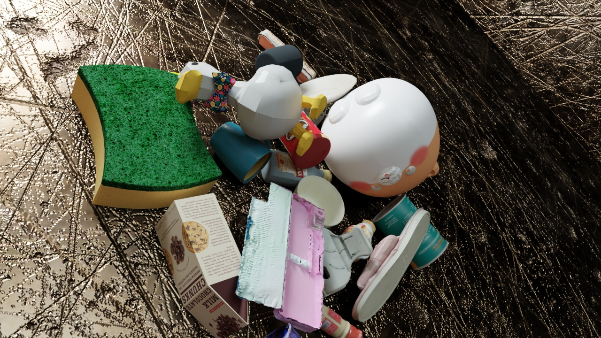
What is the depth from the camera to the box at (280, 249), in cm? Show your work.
Edges: (297, 194), (277, 319)
True span across the line of sight ≈ 20.7 cm
Span in pixels = √((297 − 277)² + (319 − 194)²) = 127 px
Focal length ≈ 430 px
Depth = focal length × true span / span in pixels = 430 × 20.7 / 127 = 70.1 cm
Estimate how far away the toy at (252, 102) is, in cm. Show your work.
Edges: (183, 69), (316, 119)
True span across the line of sight ≈ 26.4 cm
Span in pixels = √((316 − 183)² + (119 − 69)²) = 142 px
Depth = focal length × true span / span in pixels = 430 × 26.4 / 142 = 79.9 cm
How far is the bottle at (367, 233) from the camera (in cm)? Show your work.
Edges: (350, 225), (367, 257)
True span across the line of sight ≈ 7.6 cm
Span in pixels = √((367 − 350)² + (257 − 225)²) = 36 px
Depth = focal length × true span / span in pixels = 430 × 7.6 / 36 = 90.8 cm
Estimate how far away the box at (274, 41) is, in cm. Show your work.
Edges: (260, 32), (311, 80)
True span across the line of sight ≈ 18.5 cm
Span in pixels = √((311 − 260)² + (80 − 32)²) = 70 px
Depth = focal length × true span / span in pixels = 430 × 18.5 / 70 = 113.6 cm
